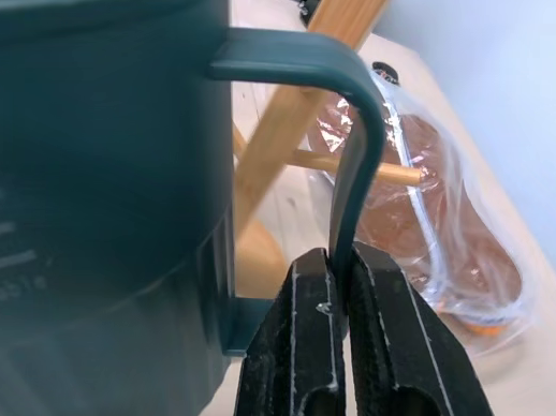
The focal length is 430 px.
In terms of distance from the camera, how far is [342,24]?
0.493ft

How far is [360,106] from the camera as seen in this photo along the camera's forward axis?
0.07 metres

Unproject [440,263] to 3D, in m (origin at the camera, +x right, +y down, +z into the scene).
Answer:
(0.120, 0.041, 0.307)

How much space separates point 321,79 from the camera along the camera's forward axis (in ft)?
0.20

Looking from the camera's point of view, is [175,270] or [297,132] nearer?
[175,270]

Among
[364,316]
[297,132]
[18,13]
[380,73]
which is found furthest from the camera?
[380,73]

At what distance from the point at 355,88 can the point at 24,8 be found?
0.141ft

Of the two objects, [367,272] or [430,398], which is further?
[367,272]

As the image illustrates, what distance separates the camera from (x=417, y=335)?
64 millimetres

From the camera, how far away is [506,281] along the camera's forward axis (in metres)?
0.33

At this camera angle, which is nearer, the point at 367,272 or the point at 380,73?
the point at 367,272

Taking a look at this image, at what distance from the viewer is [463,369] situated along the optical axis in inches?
2.38

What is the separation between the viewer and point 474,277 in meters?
0.32

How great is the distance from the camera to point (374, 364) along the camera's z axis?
63 mm

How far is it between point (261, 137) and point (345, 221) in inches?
4.27

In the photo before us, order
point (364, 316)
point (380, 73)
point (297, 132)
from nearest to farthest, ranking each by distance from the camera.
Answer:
1. point (364, 316)
2. point (297, 132)
3. point (380, 73)

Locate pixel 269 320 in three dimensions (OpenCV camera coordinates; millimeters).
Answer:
(-1, 19, 71)

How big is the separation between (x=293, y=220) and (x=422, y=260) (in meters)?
0.12

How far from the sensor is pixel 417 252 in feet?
1.00

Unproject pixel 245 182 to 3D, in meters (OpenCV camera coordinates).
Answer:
(-0.015, -0.012, 0.199)

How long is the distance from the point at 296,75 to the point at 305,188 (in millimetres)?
340

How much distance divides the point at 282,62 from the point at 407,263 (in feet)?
0.87

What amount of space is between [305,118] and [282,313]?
11.4 cm
